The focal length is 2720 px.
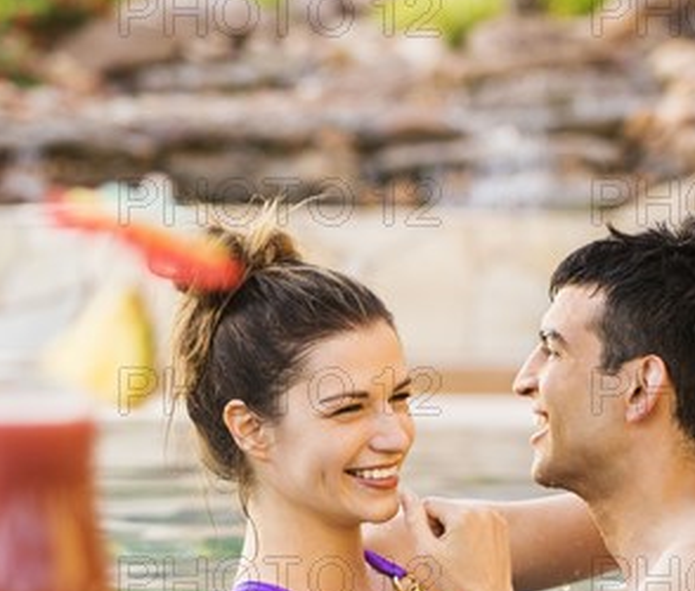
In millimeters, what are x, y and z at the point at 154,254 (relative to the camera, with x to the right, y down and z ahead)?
(-181, -39, 2556)

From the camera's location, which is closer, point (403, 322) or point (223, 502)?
point (223, 502)

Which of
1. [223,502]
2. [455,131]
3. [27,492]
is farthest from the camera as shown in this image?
[455,131]

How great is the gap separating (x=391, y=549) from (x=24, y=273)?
326 inches

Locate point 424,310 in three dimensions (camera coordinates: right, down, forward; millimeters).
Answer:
(381, 76, 13467)

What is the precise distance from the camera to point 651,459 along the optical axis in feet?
15.9

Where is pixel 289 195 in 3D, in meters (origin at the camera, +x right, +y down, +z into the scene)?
(-0.35, -0.60, 16.33)

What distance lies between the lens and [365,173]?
16587mm

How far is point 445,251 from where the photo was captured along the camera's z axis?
13.5 m

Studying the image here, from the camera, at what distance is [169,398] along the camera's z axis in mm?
5282

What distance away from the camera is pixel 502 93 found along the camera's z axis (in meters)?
17.8

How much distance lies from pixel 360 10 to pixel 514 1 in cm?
240

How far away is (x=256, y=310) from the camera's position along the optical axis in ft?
16.1

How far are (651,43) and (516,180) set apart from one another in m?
3.28

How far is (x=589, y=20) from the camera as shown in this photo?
19885 millimetres

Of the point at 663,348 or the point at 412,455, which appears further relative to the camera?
the point at 412,455

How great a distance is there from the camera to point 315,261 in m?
5.26

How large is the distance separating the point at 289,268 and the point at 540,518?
3.15 feet

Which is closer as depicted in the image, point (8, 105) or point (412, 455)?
point (412, 455)

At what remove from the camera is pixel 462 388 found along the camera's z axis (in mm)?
12157

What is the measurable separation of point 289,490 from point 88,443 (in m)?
2.40

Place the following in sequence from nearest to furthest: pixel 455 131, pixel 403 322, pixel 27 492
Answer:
pixel 27 492
pixel 403 322
pixel 455 131

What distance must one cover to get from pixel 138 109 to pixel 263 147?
4.24 ft
